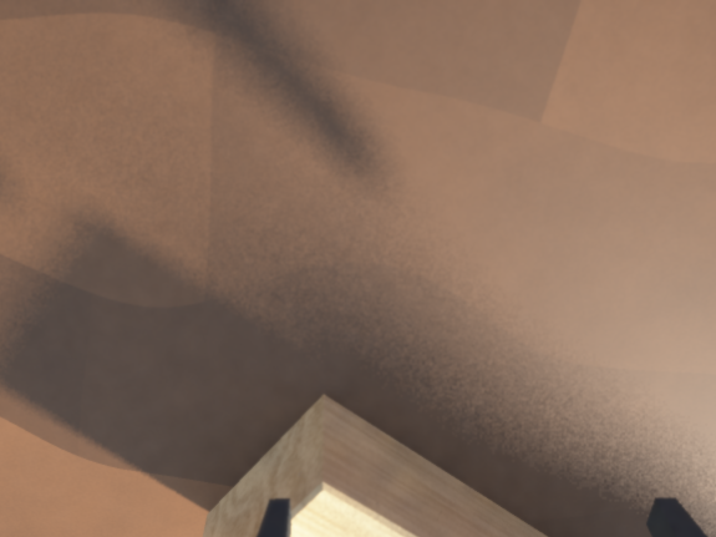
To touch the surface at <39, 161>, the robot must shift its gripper three inches to the left, two inches up and one inch forward.
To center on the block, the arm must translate left.
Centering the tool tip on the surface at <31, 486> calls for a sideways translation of four inches to the left.
